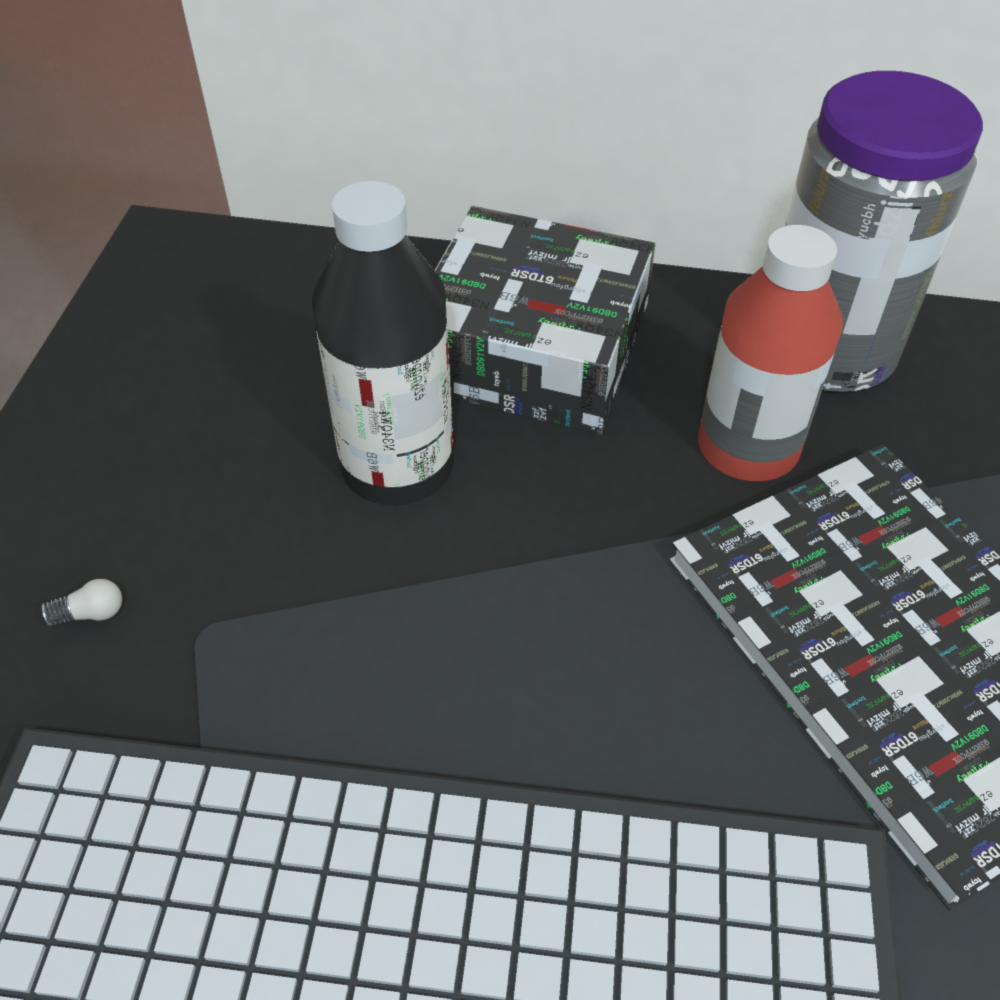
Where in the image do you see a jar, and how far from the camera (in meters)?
[884, 205], 0.503 meters

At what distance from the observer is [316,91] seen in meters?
0.805

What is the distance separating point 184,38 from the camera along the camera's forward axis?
7.398ft

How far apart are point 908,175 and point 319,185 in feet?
1.684

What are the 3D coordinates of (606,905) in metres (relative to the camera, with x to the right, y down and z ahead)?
(0.040, 0.154, 0.411)

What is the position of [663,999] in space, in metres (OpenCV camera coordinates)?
(0.058, 0.179, 0.387)

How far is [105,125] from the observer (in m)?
2.053

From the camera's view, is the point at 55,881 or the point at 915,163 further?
the point at 915,163

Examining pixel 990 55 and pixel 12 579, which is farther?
pixel 990 55

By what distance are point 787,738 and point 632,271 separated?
26.3 cm

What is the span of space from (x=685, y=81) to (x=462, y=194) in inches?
7.69

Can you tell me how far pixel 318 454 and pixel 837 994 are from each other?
1.148 feet

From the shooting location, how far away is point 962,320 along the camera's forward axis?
2.105 feet

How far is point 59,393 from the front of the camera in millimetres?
603

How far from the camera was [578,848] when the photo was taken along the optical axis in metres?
0.425

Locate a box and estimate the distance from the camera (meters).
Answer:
(542, 315), 0.568 meters

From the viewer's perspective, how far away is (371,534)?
542 millimetres

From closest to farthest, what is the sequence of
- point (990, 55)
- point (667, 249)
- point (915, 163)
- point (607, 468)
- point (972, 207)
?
1. point (915, 163)
2. point (607, 468)
3. point (990, 55)
4. point (972, 207)
5. point (667, 249)

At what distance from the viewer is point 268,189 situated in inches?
34.74
